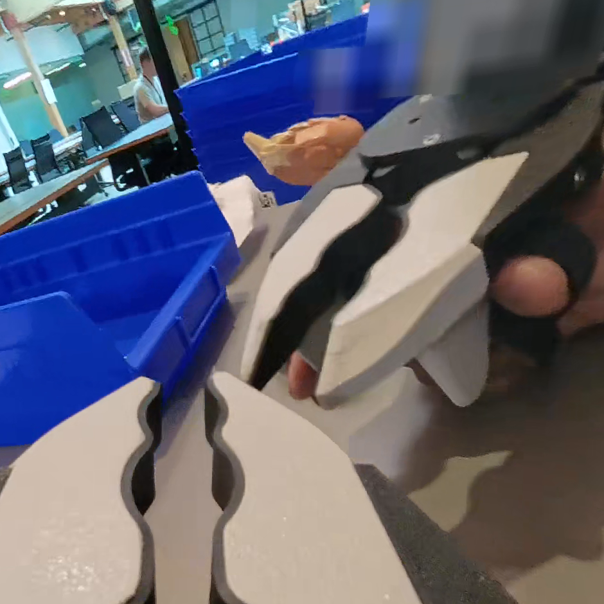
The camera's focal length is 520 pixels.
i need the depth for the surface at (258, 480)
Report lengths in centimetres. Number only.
8.7
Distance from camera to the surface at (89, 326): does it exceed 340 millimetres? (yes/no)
no
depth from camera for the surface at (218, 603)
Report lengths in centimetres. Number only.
6.4
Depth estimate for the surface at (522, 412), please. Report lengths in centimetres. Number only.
24.4
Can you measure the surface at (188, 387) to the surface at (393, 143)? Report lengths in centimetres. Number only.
19.0
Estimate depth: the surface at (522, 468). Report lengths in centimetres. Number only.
21.4
